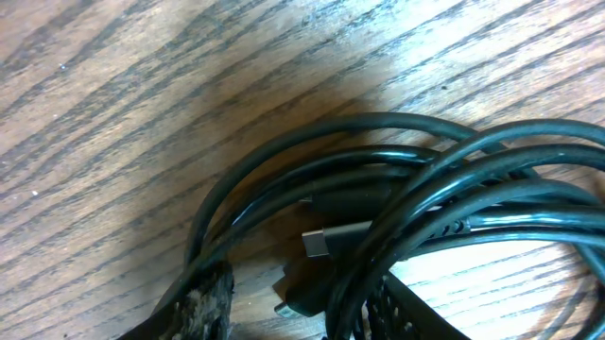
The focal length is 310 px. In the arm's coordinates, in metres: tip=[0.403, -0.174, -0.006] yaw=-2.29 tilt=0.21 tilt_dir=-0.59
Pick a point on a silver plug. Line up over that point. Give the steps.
Silver plug: at (326, 240)
Spot straight below the gripper: (300, 279)
Gap right in the image ≈ 0.007 m
Gap up in the image ≈ 0.016 m
Image right, in the arm's axes = (cos(yaw), sin(yaw)) = (cos(-2.29), sin(-2.29)) = (-0.659, -0.752)
Image up, in the arm's axes = (-sin(yaw), cos(yaw)) = (0.752, -0.659)
Move = gap right · image right + gap up · image up = 0.007 · (-0.659, -0.752) + 0.016 · (0.752, -0.659) = (0.007, -0.016) m
Goal = tip + move = (0.403, -0.174) + (0.007, -0.016) = (0.410, -0.190) m
Length of the move = √(0.007² + (-0.016)²) = 0.017 m
Lined up to begin with (within 0.02 m)? 0.017 < 0.02, so yes
